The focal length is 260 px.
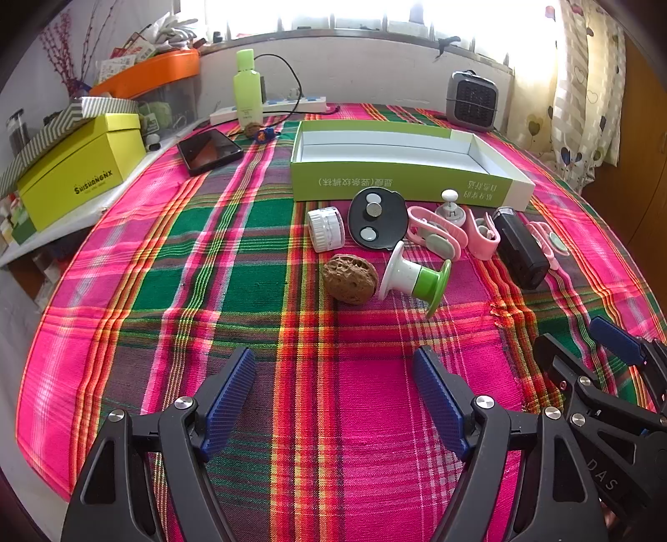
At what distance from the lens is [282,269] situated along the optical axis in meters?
0.16

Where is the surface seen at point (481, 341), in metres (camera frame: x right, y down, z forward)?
(0.083, 0.032, 0.124)

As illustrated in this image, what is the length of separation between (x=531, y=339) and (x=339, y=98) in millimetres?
717

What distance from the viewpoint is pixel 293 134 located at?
33.4 cm

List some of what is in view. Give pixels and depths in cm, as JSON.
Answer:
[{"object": "walnut", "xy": [350, 279], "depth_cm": 12.6}, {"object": "power strip", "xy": [271, 109], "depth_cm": 43.0}, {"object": "phone", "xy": [209, 150], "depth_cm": 28.9}, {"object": "white cap", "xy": [325, 229], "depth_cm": 15.1}, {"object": "green bottle", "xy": [248, 92], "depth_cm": 32.9}, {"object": "black disc", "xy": [377, 219], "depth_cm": 16.7}]

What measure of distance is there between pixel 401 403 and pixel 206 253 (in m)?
0.16

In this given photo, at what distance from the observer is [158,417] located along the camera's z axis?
0.06 m

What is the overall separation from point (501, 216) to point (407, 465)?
0.606 ft

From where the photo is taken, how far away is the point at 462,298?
5.65 inches

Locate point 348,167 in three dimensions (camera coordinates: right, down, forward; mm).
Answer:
(12, -89, 183)

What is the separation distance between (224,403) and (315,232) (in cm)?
10.7

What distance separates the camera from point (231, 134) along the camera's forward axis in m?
0.35

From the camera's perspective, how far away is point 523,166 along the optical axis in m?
0.32

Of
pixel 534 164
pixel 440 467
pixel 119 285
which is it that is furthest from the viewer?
pixel 534 164

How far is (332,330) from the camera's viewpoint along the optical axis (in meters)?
0.13

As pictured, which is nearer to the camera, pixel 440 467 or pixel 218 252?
pixel 440 467

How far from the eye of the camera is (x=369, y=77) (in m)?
0.53

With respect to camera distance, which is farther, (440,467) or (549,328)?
(549,328)
